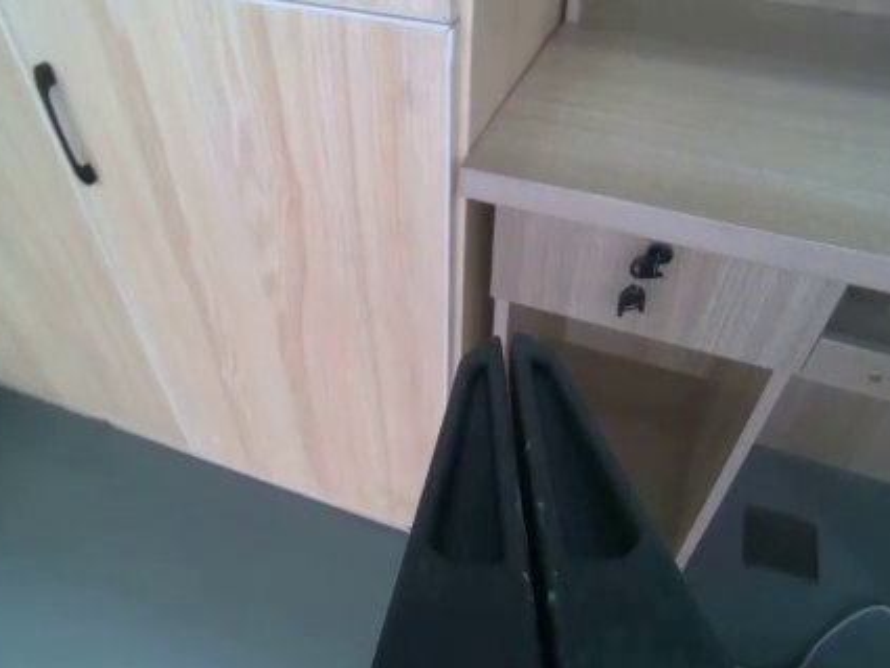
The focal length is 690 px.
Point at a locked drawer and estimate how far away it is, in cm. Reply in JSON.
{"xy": [738, 310], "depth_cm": 54.0}
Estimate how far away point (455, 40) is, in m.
0.451
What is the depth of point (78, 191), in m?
0.675
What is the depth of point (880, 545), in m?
1.009
